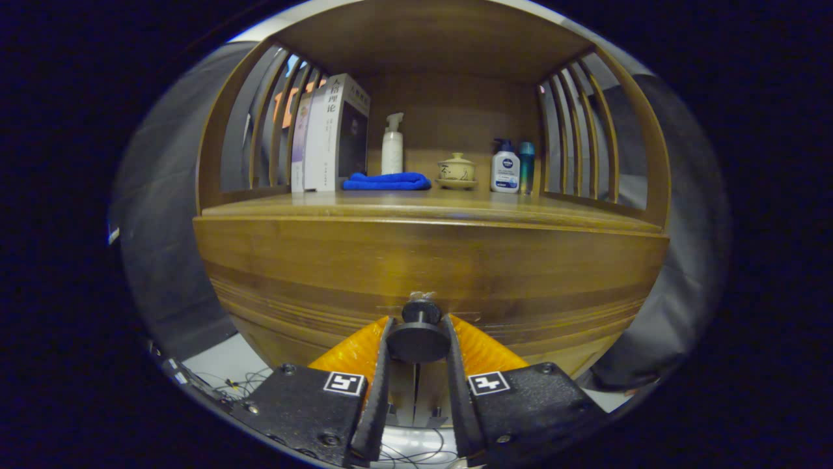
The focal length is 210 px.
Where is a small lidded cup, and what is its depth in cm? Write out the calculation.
Location: (457, 170)
Edges: (438, 170), (475, 171)
Size in the image = √((475 - 438)² + (171 - 170)²) = 37 px
Physical size ≈ 7.0 cm
Distance = focal length · physical size / size in the image = 210 · 7.0 / 37 = 39.7 cm
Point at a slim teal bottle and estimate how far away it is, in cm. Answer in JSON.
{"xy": [526, 167], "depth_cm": 40.9}
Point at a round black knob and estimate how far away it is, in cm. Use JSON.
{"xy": [420, 338], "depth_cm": 10.3}
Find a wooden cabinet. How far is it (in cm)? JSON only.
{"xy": [429, 273], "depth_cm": 13.2}
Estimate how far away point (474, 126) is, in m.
0.406
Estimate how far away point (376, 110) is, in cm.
40.3
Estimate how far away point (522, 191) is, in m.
0.429
